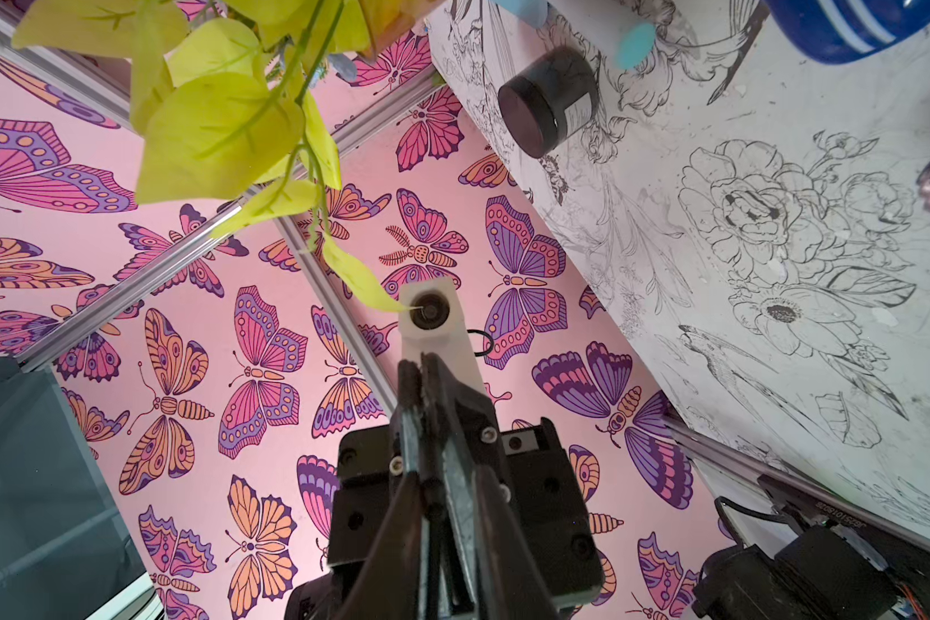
1. Let's figure out how wide the black jar at <549, 101> is. (Unit: cm)
about 5.6 centimeters
